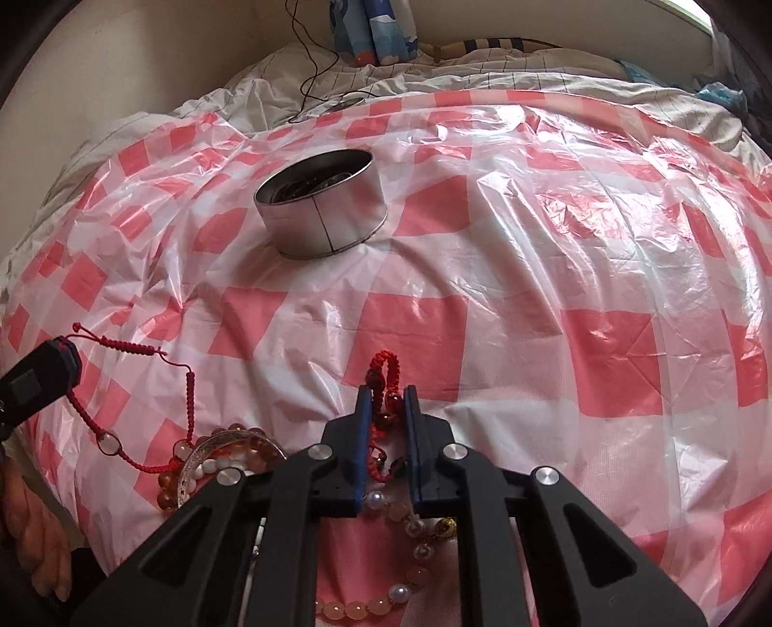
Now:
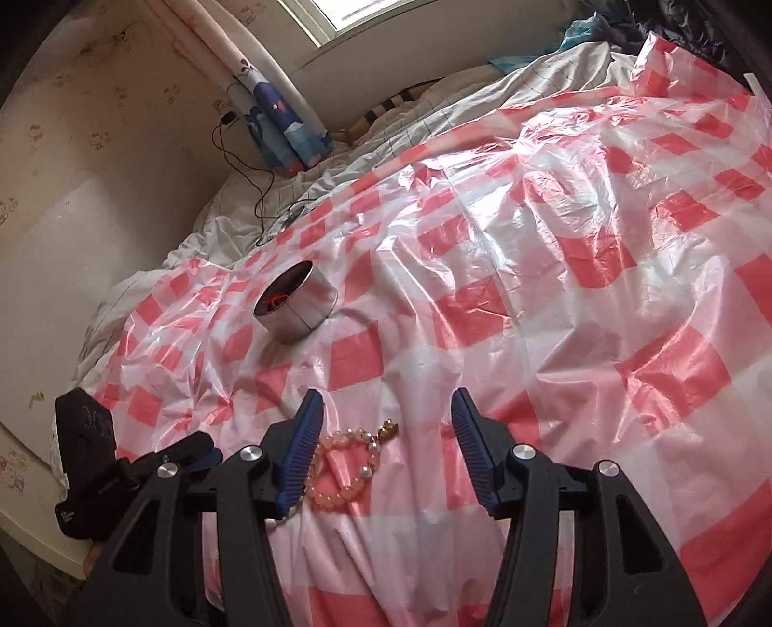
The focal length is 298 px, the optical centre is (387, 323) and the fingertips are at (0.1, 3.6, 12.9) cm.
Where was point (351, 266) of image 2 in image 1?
[424, 185]
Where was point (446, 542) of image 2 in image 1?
out of view
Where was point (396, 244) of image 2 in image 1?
[509, 189]
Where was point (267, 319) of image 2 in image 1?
[273, 211]
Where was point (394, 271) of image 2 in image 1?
[508, 228]
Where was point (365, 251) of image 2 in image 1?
[454, 174]
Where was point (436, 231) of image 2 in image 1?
[569, 199]
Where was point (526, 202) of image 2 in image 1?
[686, 236]
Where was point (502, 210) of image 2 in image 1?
[656, 225]
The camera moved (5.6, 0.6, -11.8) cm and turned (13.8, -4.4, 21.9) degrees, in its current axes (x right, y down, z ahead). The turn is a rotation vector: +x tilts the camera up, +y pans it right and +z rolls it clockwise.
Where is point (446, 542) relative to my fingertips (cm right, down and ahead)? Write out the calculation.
Same point in image 1: out of view, so can't triangulate
Depth ~ 11.4 cm
Right of the camera ~ 2.8 cm
Down from the camera ~ 10.7 cm
From the fingertips = (right, down, depth) - fingertips = (2.8, 10.7, 11.4) - (0.1, 3.6, 12.9) = (2.7, 7.1, -1.5) cm
Is that point where the fingertips would close? no
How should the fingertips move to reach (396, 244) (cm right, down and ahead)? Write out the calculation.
Same point in image 1: (509, 189)
Lens distortion: noticeable, but triangulation still works here
Without the rotation = (509, 189) rotated by (-13.8, 4.4, -21.9) degrees = (481, 228)
Disparity in x = 481 - 396 = 85 px
Pixels from centre = 481 - 387 = 94 px
Depth = (focal length * move right - pixels from centre * move ahead) / disparity = (298 * 5.6 - 94 * (-11.8)) / 85 = (1668.8 - (-1109.2)) / 85 = 2778 / 85 = 32.7 cm
Right of the camera ~ 1.0 cm
Down from the camera ~ -8.9 cm
From the fingertips = (right, down, depth) - fingertips = (1.0, -8.9, 32.7) - (0.1, 3.6, 12.9) = (0.9, -12.5, 19.8) cm
Is that point where the fingertips would close? no
